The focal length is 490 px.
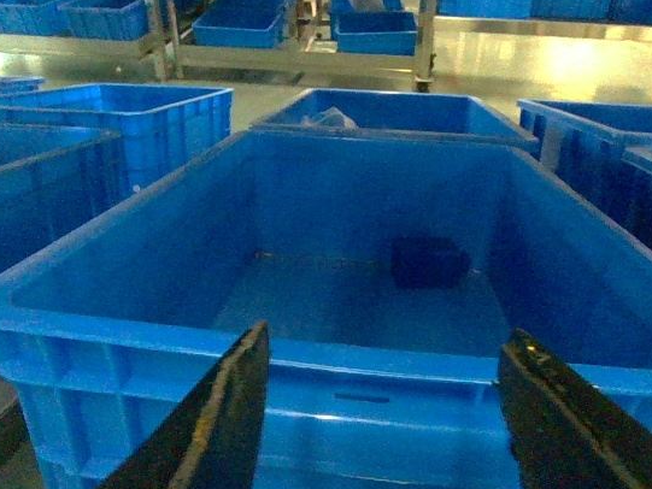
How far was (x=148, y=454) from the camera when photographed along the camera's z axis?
2.67 inches

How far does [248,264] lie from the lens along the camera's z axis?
58.6 cm

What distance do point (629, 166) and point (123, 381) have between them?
55.7 centimetres

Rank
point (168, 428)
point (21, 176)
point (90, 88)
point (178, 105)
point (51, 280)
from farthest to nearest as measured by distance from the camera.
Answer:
point (90, 88) > point (178, 105) > point (21, 176) > point (51, 280) > point (168, 428)

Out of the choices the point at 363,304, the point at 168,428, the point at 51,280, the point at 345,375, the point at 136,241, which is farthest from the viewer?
the point at 363,304

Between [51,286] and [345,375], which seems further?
[51,286]

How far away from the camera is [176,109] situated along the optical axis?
77.8cm

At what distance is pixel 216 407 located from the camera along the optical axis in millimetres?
75

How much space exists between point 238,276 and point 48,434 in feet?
1.12

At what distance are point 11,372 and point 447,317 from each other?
0.39 meters

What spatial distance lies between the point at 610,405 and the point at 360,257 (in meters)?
0.53

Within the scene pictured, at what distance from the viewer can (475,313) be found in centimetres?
50.1

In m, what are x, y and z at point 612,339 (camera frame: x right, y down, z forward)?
(0.170, 0.056, 0.283)

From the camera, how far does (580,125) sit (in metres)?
0.66

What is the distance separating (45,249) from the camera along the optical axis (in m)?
0.24

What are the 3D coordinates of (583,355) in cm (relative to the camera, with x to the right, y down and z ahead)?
(17.0, 7.4, 31.4)

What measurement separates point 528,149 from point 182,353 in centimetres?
50.6

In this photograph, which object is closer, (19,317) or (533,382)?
(533,382)

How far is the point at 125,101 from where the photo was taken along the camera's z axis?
3.480ft

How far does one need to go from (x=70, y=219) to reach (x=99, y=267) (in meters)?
0.26

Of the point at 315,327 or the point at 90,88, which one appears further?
the point at 90,88

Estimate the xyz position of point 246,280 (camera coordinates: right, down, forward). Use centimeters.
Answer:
(-9.0, 4.1, 55.9)

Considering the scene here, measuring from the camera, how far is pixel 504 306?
1.638 ft
